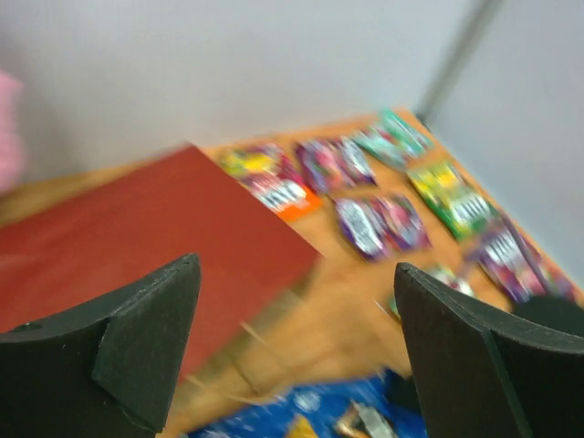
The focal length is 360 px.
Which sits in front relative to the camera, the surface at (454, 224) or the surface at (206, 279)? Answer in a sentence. That's the surface at (206, 279).
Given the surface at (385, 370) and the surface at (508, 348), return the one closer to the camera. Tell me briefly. Closer: the surface at (508, 348)
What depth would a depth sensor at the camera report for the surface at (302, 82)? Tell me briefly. Close to 66.7 centimeters.
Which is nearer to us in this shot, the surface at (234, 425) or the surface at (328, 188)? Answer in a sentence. The surface at (234, 425) is nearer the lens.
